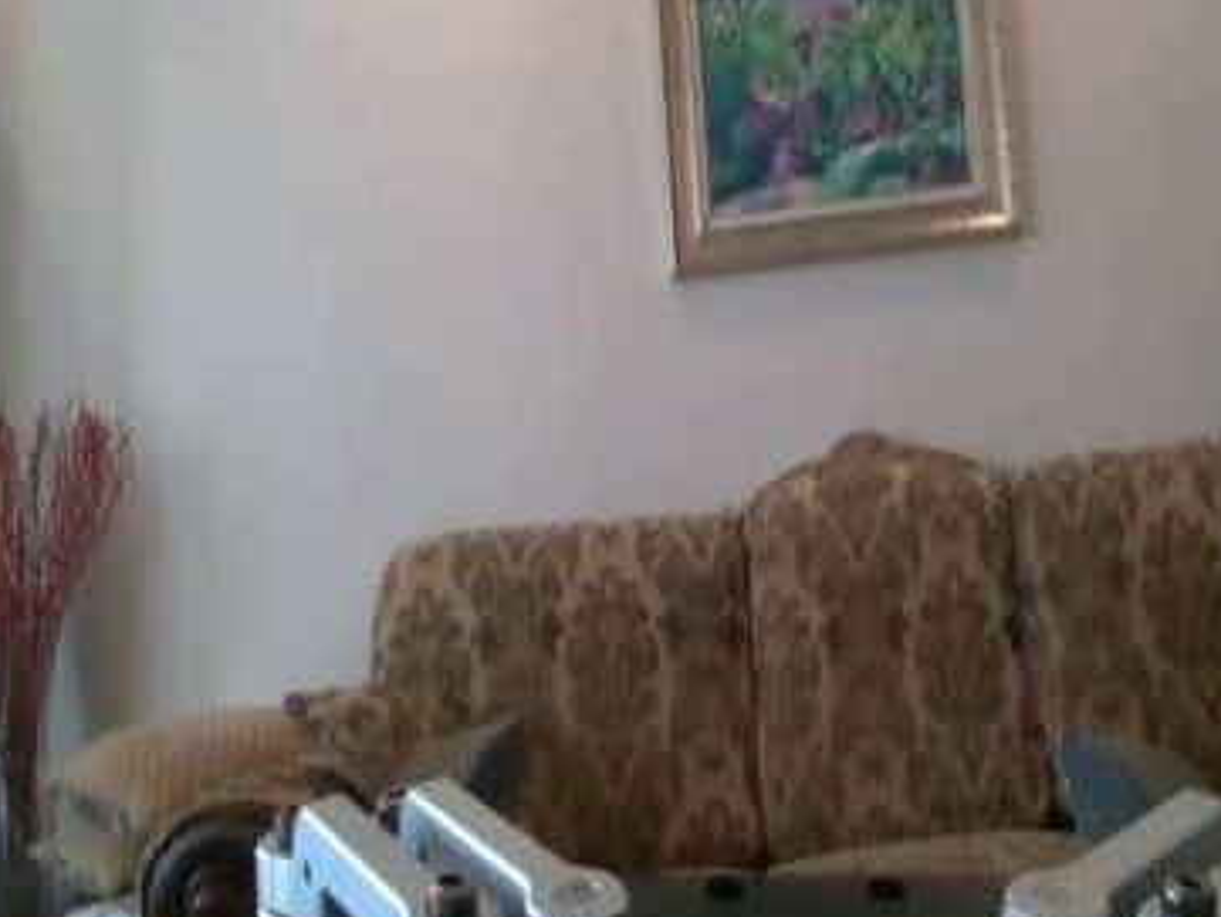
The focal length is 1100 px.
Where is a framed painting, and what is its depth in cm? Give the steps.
Pixel: (830, 25)
Endpoints: (669, 93), (1002, 59)
Size in the image = sqrt((1002 - 669)**2 + (93 - 59)**2) = 335 px
Actual size ~ 78.6 cm
Depth = focal length * actual size / size in the image = 1100 * 78.6 / 335 = 258.1 cm
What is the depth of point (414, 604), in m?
2.200
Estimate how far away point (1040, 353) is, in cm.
252.1
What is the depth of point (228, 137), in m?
2.657
